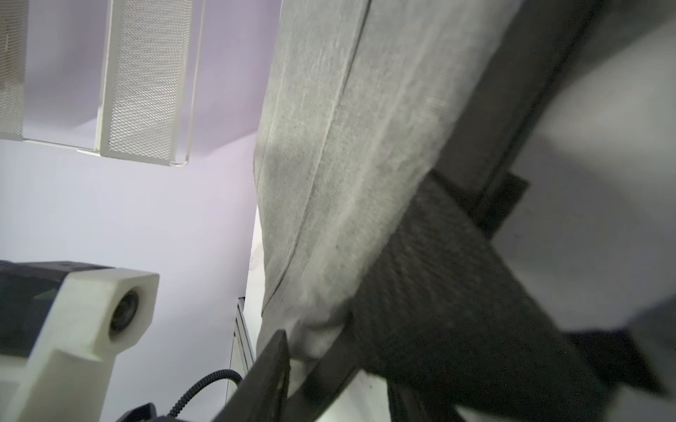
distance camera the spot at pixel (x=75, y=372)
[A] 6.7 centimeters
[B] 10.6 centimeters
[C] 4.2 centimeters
[B]
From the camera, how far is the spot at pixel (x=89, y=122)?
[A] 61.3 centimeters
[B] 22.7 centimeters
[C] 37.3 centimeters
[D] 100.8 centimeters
[C]
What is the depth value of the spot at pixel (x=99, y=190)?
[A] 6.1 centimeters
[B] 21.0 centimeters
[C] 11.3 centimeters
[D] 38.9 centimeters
[D]
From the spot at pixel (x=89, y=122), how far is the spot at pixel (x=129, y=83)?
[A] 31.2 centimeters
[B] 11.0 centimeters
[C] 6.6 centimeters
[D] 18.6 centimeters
[D]
